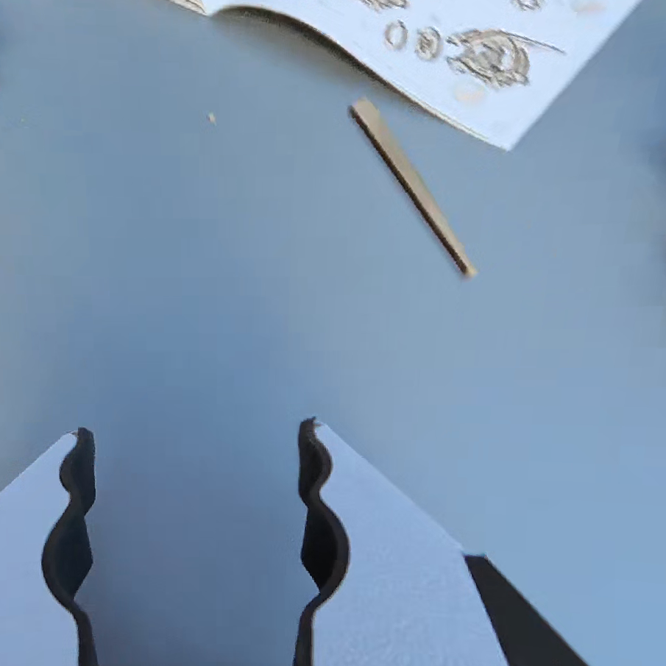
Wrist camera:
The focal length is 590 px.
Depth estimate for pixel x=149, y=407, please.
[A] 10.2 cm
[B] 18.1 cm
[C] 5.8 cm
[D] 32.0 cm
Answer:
B
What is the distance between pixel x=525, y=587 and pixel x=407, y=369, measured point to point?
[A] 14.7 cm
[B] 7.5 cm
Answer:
B
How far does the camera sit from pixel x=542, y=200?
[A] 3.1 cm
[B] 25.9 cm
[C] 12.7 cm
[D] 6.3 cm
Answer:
B
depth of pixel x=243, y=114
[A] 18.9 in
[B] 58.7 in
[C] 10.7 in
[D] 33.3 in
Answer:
C
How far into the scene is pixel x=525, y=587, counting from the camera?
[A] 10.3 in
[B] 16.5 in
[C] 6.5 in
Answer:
C
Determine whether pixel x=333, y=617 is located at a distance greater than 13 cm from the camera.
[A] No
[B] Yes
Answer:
A
